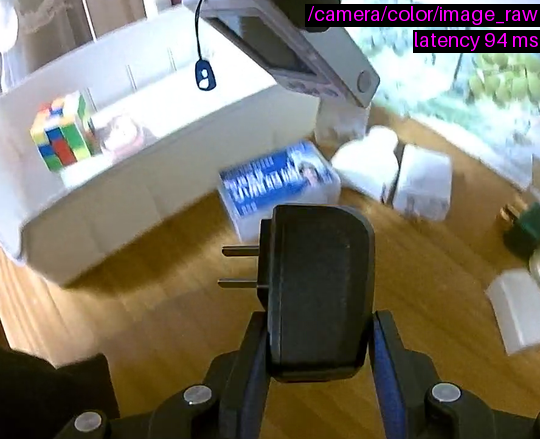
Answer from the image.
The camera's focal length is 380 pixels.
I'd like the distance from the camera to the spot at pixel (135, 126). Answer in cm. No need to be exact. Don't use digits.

thirty-seven centimetres

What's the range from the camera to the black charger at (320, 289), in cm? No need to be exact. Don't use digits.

eleven centimetres

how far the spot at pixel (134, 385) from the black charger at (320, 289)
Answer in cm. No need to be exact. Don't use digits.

nineteen centimetres

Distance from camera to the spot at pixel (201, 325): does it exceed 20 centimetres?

yes

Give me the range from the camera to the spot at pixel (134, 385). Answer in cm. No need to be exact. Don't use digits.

twenty-three centimetres

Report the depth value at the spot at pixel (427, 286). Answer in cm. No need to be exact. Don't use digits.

twenty-six centimetres

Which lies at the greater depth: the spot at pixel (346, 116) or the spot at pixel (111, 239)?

the spot at pixel (346, 116)

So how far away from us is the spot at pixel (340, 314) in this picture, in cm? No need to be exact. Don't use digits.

eleven centimetres

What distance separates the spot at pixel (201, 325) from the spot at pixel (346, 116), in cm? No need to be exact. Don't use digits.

twenty-three centimetres

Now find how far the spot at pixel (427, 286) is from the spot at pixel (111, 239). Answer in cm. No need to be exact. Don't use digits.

twenty-five centimetres

